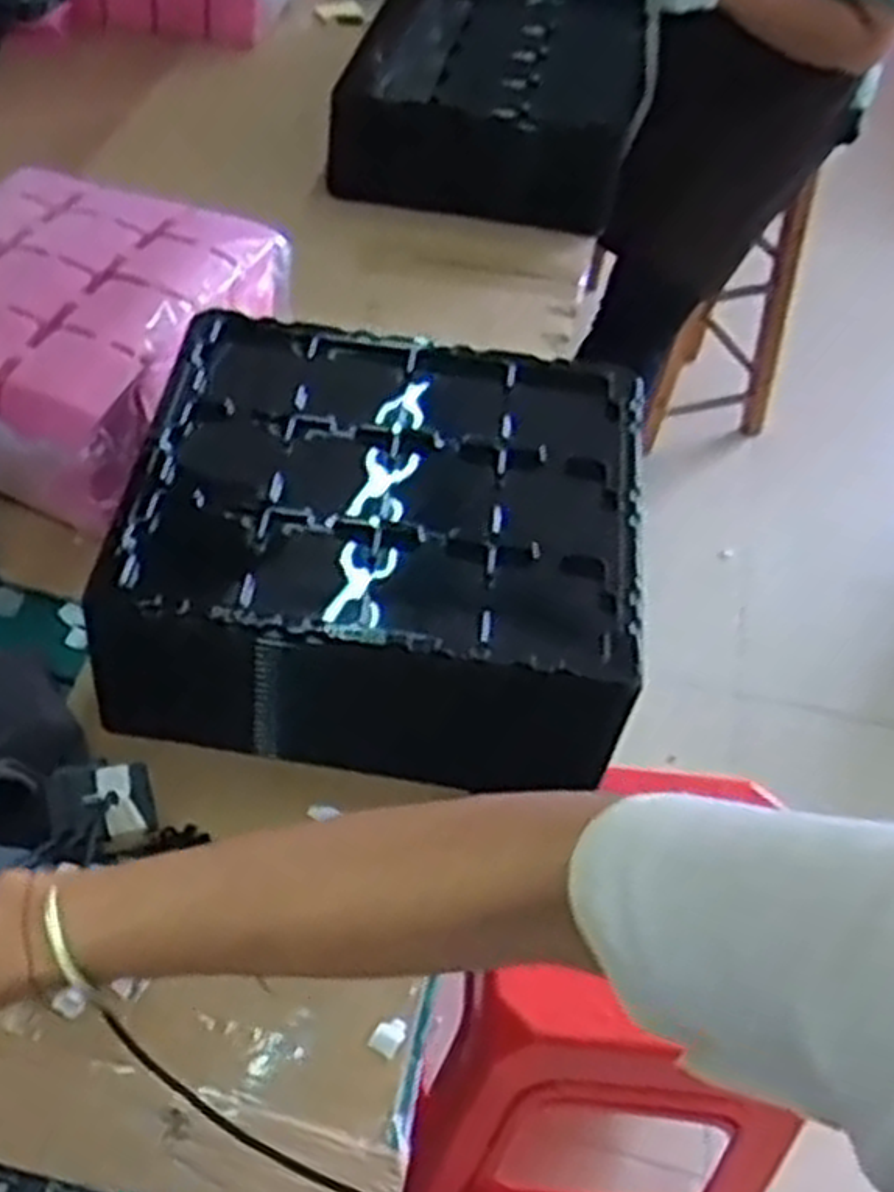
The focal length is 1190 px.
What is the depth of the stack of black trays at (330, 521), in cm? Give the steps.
Edges: (83, 596), (641, 592)
Actual span ≈ 44.1 cm
Span in the image = √((641 - 83)² + (596 - 592)²) = 558 px
Distance = focal length × actual span / span in the image = 1190 × 44.1 / 558 = 94.0 cm
